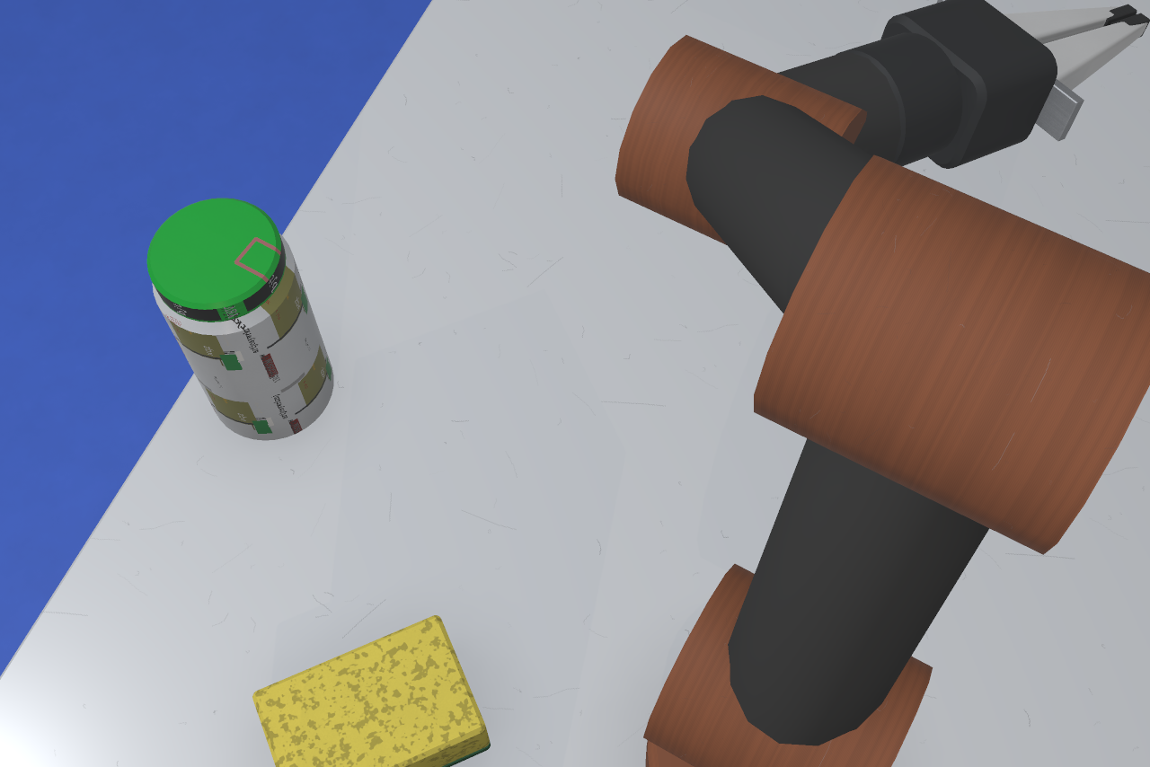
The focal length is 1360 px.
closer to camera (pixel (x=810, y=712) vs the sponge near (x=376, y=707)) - Pixel (x=810, y=712)
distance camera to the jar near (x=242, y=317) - 615 millimetres
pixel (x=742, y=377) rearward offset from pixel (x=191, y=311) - 130 millimetres
